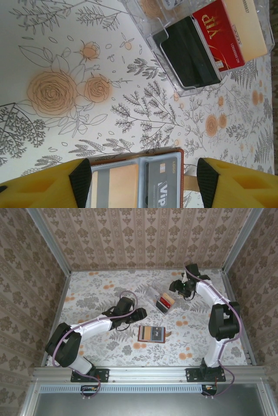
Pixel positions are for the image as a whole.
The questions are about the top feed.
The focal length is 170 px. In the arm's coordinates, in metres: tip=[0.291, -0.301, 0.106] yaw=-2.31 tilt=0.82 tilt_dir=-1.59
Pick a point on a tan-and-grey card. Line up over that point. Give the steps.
Tan-and-grey card: pixel (115, 186)
Where the gripper would land: (84, 144)
Error right in the picture ≈ 0.028 m
Error up in the picture ≈ -0.045 m
Picture right, in the arm's axes = (cos(yaw), sin(yaw)) = (cos(-2.31), sin(-2.31)) = (-0.674, -0.739)
Picture up, in the arm's axes = (-sin(yaw), cos(yaw)) = (0.739, -0.674)
Move = error right * picture right + error up * picture up = 0.028 * (-0.674, -0.739) + (-0.045) * (0.739, -0.674) = (-0.052, 0.010) m
Goal = tip + move = (0.291, -0.301) + (-0.052, 0.010) = (0.239, -0.291) m
Length of the move = sqrt((-0.052)^2 + 0.010^2) = 0.053 m
Already lined up (within 0.02 m)? 0.053 >= 0.02, so no
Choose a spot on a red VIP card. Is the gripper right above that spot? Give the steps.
Red VIP card: pixel (219, 35)
Where the gripper would land: (84, 144)
Error right in the picture ≈ 0.134 m
Error up in the picture ≈ 0.119 m
Picture right, in the arm's axes = (cos(yaw), sin(yaw)) = (cos(-2.31), sin(-2.31)) = (-0.674, -0.739)
Picture up, in the arm's axes = (-sin(yaw), cos(yaw)) = (0.739, -0.674)
Move = error right * picture right + error up * picture up = 0.134 * (-0.674, -0.739) + 0.119 * (0.739, -0.674) = (-0.002, -0.179) m
Goal = tip + move = (0.291, -0.301) + (-0.002, -0.179) = (0.289, -0.480) m
Length of the move = sqrt((-0.002)^2 + (-0.179)^2) = 0.179 m
Lined up (within 0.02 m)? 0.179 >= 0.02, so no
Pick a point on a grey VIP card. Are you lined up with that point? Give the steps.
Grey VIP card: pixel (167, 186)
Where the gripper would land: (84, 144)
Error right in the picture ≈ 0.102 m
Error up in the picture ≈ -0.066 m
Picture right, in the arm's axes = (cos(yaw), sin(yaw)) = (cos(-2.31), sin(-2.31)) = (-0.674, -0.739)
Picture up, in the arm's axes = (-sin(yaw), cos(yaw)) = (0.739, -0.674)
Move = error right * picture right + error up * picture up = 0.102 * (-0.674, -0.739) + (-0.066) * (0.739, -0.674) = (-0.118, -0.031) m
Goal = tip + move = (0.291, -0.301) + (-0.118, -0.031) = (0.173, -0.332) m
Length of the move = sqrt((-0.118)^2 + (-0.031)^2) = 0.122 m
Lined up (within 0.02 m)? 0.122 >= 0.02, so no
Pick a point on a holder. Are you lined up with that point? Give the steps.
Holder: pixel (143, 182)
Where the gripper would land: (84, 144)
Error right in the picture ≈ 0.065 m
Error up in the picture ≈ -0.050 m
Picture right, in the arm's axes = (cos(yaw), sin(yaw)) = (cos(-2.31), sin(-2.31)) = (-0.674, -0.739)
Picture up, in the arm's axes = (-sin(yaw), cos(yaw)) = (0.739, -0.674)
Move = error right * picture right + error up * picture up = 0.065 * (-0.674, -0.739) + (-0.050) * (0.739, -0.674) = (-0.081, -0.014) m
Goal = tip + move = (0.291, -0.301) + (-0.081, -0.014) = (0.210, -0.315) m
Length of the move = sqrt((-0.081)^2 + (-0.014)^2) = 0.082 m
Lined up (within 0.02 m)? 0.082 >= 0.02, so no
